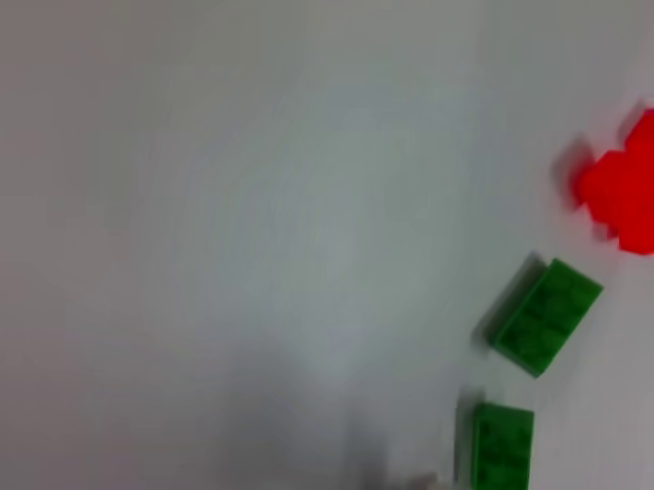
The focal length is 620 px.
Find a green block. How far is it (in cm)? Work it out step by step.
Location: (546, 319)
Opposite edges: (513, 361), (578, 272)
Apparent size = sqrt((578 - 513)^2 + (361 - 272)^2) = 110 px
Physical size: about 3.2 cm
Distance = focal length * physical size / apparent size = 620 * 3.2 / 110 = 18.0 cm
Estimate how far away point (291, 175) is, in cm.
13.4
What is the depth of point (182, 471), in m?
0.136
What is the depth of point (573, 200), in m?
0.189
